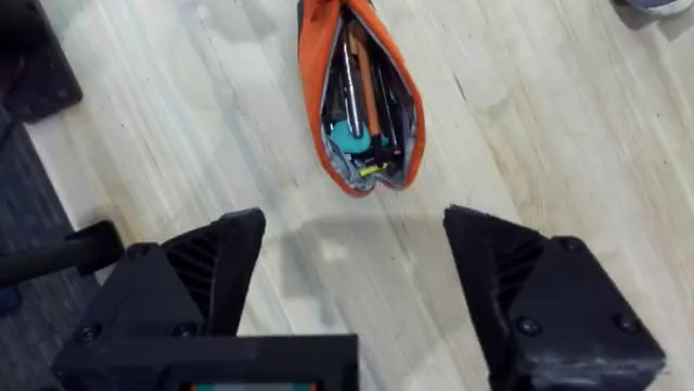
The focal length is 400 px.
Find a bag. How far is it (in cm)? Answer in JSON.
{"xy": [360, 93], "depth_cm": 40.3}
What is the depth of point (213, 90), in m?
0.432
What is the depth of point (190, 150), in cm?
43.2
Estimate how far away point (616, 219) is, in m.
0.447
